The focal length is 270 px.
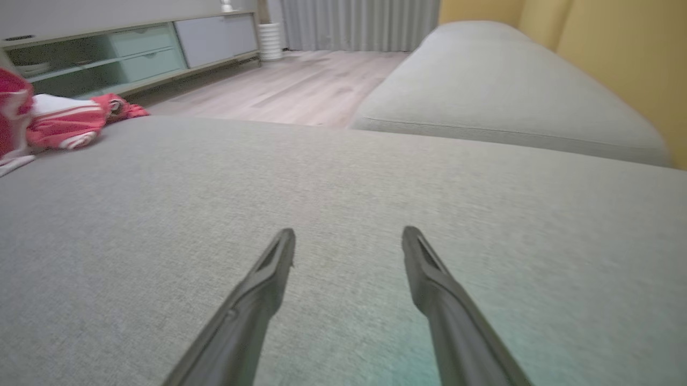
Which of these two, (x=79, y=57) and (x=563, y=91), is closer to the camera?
(x=563, y=91)

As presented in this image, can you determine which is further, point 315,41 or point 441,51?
point 315,41

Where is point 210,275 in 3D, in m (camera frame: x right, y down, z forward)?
(-0.081, 0.038, 0.160)

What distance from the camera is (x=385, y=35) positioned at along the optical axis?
3188 millimetres

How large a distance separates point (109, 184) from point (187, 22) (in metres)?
2.38

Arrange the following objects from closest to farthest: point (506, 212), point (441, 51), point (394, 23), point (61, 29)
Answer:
point (506, 212) → point (441, 51) → point (61, 29) → point (394, 23)

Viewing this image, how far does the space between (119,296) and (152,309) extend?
0.03m

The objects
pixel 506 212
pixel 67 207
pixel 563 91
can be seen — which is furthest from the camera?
pixel 563 91

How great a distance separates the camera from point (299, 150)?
292mm

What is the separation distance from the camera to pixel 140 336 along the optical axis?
0.14 m

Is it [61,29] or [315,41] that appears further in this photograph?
[315,41]

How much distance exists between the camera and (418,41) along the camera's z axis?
10.124ft

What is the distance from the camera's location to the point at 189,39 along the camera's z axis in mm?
1969

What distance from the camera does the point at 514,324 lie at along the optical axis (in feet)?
0.42

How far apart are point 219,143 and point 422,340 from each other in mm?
308

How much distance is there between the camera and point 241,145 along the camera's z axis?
1.016ft

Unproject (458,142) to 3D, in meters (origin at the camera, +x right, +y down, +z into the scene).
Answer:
(0.137, -0.087, 0.316)

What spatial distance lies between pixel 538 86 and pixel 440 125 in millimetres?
253

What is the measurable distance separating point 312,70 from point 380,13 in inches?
53.08

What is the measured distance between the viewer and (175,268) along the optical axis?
6.55 inches

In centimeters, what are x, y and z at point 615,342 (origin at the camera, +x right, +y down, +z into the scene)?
(12.9, 6.1, 11.8)

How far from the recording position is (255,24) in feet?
8.43

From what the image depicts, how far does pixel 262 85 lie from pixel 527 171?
2.31 meters
